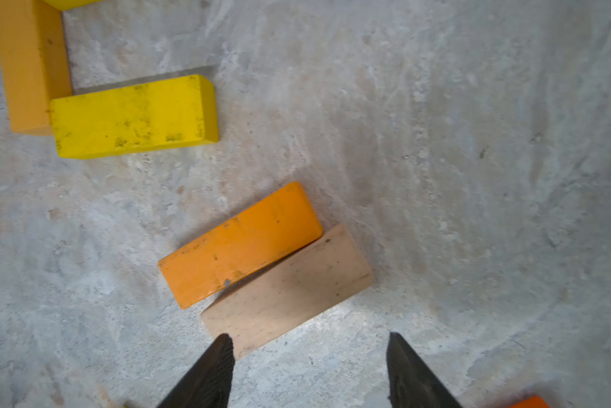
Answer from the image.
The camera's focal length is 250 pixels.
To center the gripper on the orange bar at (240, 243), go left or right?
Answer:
left
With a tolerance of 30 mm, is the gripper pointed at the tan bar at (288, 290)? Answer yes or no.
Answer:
yes
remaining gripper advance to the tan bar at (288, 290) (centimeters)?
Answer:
about 3.1 cm
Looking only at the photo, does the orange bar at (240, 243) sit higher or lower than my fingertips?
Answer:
higher
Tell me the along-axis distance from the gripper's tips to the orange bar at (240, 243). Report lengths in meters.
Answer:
about 0.042 m
